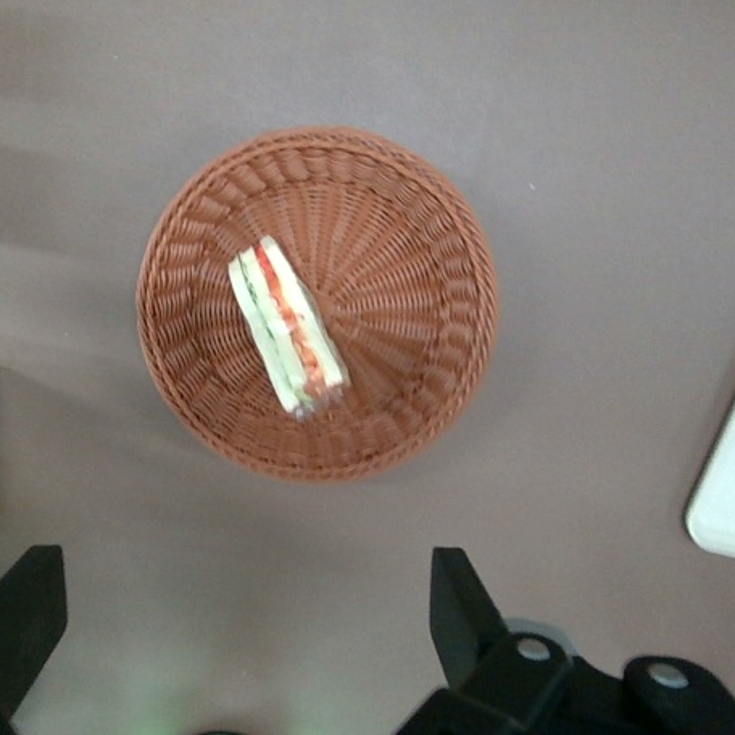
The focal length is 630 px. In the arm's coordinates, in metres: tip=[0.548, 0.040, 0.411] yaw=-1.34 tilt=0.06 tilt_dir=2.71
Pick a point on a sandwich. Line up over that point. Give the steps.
Sandwich: pixel (287, 324)
Going straight down, the gripper lands at: (296, 338)
Error right in the image ≈ -0.006 m
Error up in the image ≈ 0.009 m
Image right, in the arm's axes = (cos(yaw), sin(yaw)) = (cos(-1.34), sin(-1.34)) = (0.229, -0.973)
Image up, in the arm's axes = (-sin(yaw), cos(yaw)) = (0.973, 0.229)
Move = error right × image right + error up × image up = -0.006 × (0.229, -0.973) + 0.009 × (0.973, 0.229) = (0.007, 0.008) m
Target = tip + move = (0.548, 0.040) + (0.007, 0.008) = (0.555, 0.048) m
Length of the move = √(0.007² + 0.008²) = 0.011 m
Lined up before moving (within 0.02 m)? 0.011 < 0.02, so yes
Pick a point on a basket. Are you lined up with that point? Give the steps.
Basket: pixel (424, 284)
Going straight down, the gripper lands at: (296, 338)
Error right in the image ≈ 0.109 m
Error up in the image ≈ 0.031 m
Image right, in the arm's axes = (cos(yaw), sin(yaw)) = (cos(-1.34), sin(-1.34)) = (0.229, -0.973)
Image up, in the arm's axes = (-sin(yaw), cos(yaw)) = (0.973, 0.229)
Move = error right × image right + error up × image up = 0.109 × (0.229, -0.973) + 0.031 × (0.973, 0.229) = (0.055, -0.099) m
Target = tip + move = (0.548, 0.040) + (0.055, -0.099) = (0.603, -0.059) m
Length of the move = √(0.055² + (-0.099)²) = 0.113 m
Lined up (within 0.02 m)? 0.113 ≥ 0.02, so no
